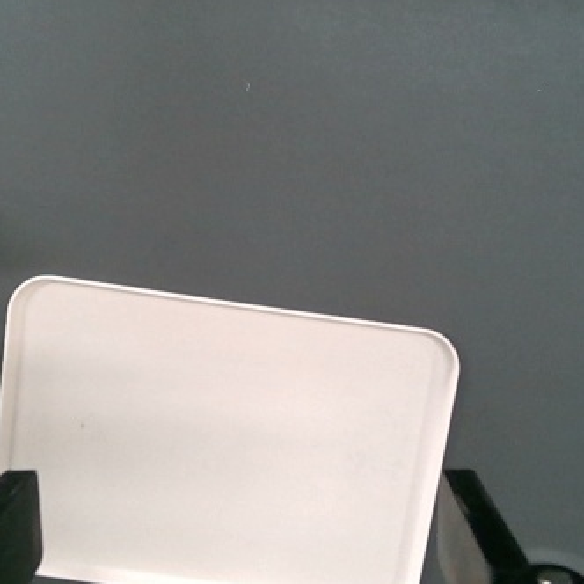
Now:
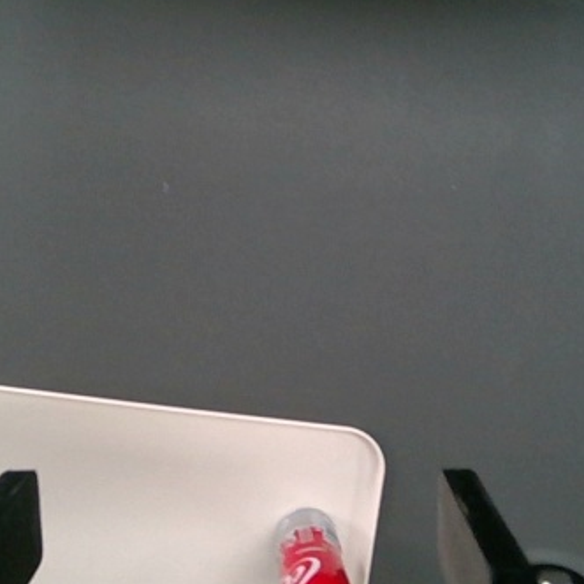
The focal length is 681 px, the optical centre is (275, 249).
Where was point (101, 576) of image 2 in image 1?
[183, 462]
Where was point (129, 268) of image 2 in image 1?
[211, 167]
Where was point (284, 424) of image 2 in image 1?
[360, 323]
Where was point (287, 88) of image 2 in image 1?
out of view
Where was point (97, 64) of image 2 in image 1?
out of view
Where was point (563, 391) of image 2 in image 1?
out of view
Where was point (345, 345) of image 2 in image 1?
[423, 247]
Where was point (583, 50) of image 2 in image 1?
out of view
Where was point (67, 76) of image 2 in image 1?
out of view
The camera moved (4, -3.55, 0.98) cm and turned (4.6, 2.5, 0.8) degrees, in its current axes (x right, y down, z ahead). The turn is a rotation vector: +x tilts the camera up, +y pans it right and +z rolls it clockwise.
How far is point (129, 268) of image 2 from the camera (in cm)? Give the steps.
In image 1: (211, 167)
Lens distortion: small
Without the rotation = (211, 167) rotated by (-4.6, -2.5, -0.8) degrees = (181, 223)
Disparity in x = 181 - 129 = 52 px
Pixels from centre = 181 - 275 = -94 px
Depth = (focal length * move right - pixels from centre * move ahead) / disparity = (681 * 4 - (-94) * 0.98) / 52 = (2724 - (-92.12)) / 52 = 2816.12 / 52 = 54.2 cm
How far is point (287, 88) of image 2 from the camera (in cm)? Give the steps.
In image 1: out of view, so can't triangulate
Depth by eye: about 53.7 cm
